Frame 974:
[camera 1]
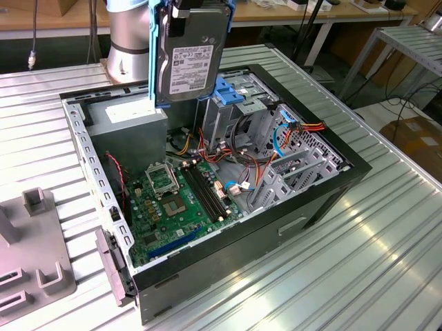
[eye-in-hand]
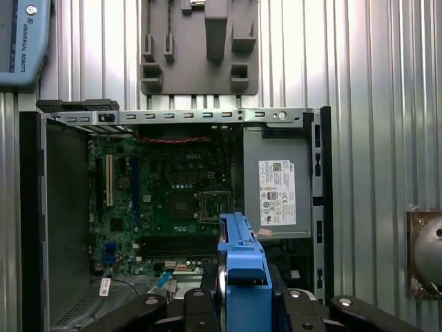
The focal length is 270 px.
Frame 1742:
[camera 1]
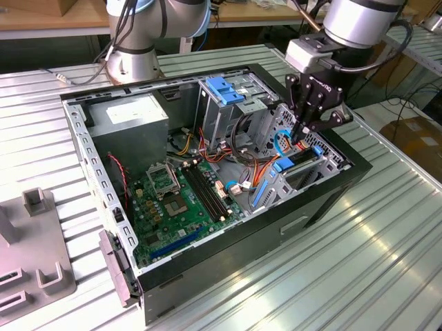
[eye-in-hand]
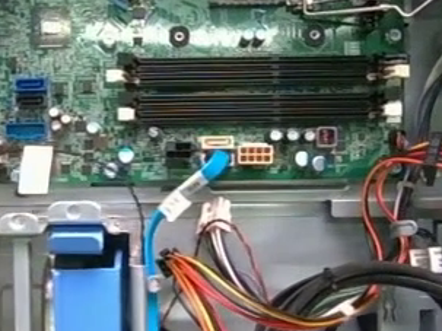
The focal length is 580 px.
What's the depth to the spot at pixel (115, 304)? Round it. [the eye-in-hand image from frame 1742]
Its depth is about 18 centimeters.
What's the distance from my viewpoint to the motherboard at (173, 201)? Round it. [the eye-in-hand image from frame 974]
I'd estimate 46 centimeters.
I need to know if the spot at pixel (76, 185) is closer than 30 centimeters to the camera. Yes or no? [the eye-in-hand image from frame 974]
no
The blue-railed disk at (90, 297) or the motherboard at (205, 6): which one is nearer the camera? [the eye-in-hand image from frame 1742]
The blue-railed disk is in front.
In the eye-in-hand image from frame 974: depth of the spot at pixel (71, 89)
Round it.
Close to 49 centimeters.
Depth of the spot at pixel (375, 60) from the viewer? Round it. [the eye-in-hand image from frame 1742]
That's 33 centimeters.
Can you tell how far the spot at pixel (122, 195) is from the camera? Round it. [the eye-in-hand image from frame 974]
46 centimeters.
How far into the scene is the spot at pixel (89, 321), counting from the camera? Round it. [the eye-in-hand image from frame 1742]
The spot at pixel (89, 321) sits about 18 centimeters away.
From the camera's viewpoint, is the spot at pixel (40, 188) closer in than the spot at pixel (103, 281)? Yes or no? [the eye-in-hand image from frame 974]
yes
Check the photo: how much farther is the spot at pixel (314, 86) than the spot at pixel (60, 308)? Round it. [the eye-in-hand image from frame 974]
Roughly 13 centimeters farther from the camera.
